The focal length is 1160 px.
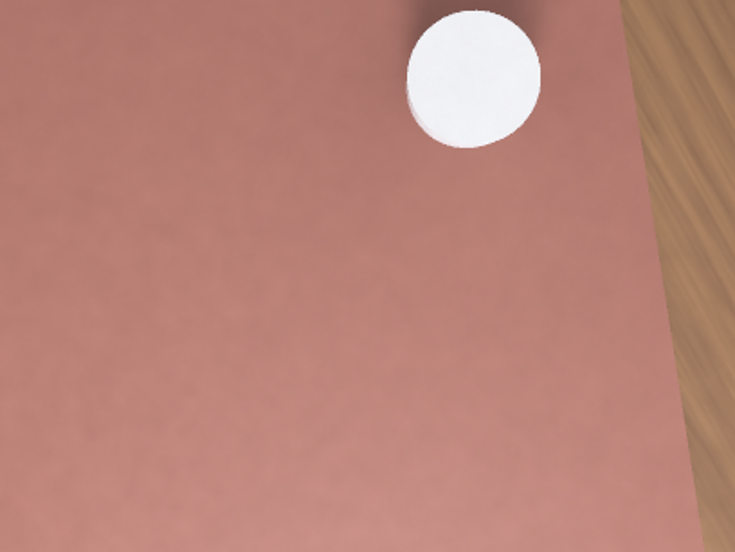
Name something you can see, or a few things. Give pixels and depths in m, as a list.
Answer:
- cylinder (472, 78): 0.355 m

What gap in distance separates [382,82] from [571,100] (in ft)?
0.213

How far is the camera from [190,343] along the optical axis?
1.333 ft

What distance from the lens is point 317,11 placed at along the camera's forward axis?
39.5 cm

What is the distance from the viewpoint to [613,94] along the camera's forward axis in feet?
1.295

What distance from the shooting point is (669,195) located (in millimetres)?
398

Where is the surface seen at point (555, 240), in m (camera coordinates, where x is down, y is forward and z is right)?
(-0.012, 0.400, 0.065)

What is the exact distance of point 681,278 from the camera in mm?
400

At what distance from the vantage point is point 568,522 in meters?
0.408

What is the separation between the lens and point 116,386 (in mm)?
408

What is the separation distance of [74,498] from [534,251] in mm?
183

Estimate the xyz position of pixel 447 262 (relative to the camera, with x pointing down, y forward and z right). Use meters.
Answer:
(-0.005, 0.401, 0.028)

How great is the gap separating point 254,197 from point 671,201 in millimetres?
143

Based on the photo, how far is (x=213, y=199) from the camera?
401mm
